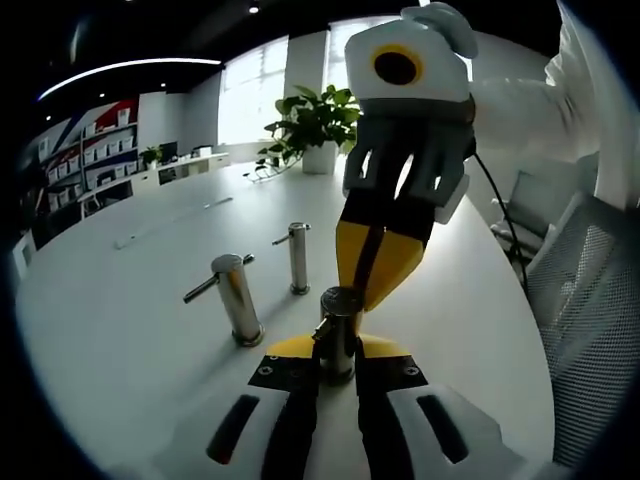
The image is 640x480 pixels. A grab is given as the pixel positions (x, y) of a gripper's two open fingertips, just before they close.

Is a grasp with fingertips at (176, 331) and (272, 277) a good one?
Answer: Yes

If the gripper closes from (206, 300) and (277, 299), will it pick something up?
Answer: Yes

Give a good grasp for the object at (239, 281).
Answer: [[208, 299], [260, 317]]

